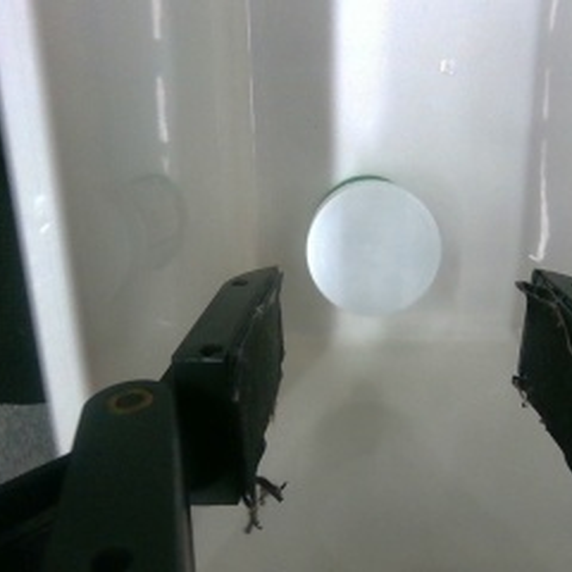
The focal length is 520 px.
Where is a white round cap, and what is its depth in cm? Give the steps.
Position in the image: (375, 244)
Endpoints: (343, 309), (403, 189)
Apparent size = √((403 - 343)² + (309 - 189)²) = 134 px
Actual size ≈ 3.9 cm
Distance = focal length × actual size / apparent size = 520 × 3.9 / 134 = 15.1 cm
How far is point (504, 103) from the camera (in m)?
0.196
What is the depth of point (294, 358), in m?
0.222
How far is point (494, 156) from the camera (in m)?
0.201
